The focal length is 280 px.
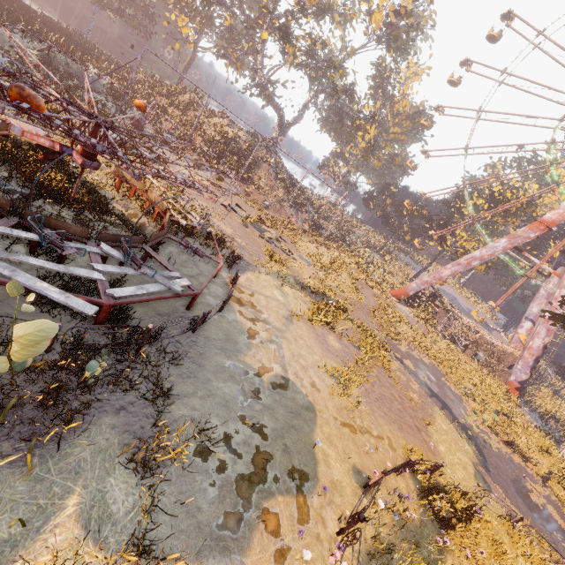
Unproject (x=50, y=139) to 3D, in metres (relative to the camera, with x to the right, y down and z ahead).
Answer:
(-8.56, -5.26, 10.43)

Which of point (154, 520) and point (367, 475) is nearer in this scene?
point (154, 520)

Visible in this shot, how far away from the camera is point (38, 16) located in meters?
33.6

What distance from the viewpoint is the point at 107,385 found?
6473 millimetres

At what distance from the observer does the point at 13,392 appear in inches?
215

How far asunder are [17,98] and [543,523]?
85.0ft

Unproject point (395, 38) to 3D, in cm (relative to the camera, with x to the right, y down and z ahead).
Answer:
(1513, -3281, 3797)

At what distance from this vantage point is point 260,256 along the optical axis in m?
18.7

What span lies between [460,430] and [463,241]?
32.0 m

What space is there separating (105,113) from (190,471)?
27720mm

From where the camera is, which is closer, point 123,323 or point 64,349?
point 64,349

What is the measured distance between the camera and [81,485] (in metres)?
4.92

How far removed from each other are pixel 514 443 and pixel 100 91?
153 ft

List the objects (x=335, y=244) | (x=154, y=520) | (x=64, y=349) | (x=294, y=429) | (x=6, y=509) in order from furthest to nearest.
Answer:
(x=335, y=244)
(x=294, y=429)
(x=64, y=349)
(x=154, y=520)
(x=6, y=509)

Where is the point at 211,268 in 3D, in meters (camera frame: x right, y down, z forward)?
(-3.45, -0.66, 13.70)

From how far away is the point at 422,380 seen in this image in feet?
66.1

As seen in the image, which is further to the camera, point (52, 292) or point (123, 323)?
point (123, 323)

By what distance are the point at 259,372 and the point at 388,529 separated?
18.8 feet

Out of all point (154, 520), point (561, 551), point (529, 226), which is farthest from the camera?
point (529, 226)

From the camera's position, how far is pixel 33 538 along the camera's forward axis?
421 centimetres

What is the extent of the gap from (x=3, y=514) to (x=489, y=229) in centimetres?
5953

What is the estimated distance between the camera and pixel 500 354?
3169 centimetres

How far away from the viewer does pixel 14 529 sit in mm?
4234
